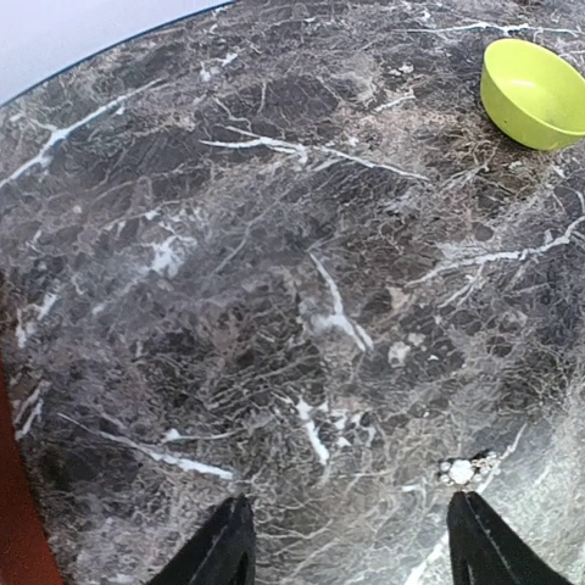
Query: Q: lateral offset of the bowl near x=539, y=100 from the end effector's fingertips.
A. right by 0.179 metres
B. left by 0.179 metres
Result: A. right by 0.179 metres
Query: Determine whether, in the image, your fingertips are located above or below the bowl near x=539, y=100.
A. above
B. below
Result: B. below
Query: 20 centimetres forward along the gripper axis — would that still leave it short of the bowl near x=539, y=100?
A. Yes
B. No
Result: A. Yes
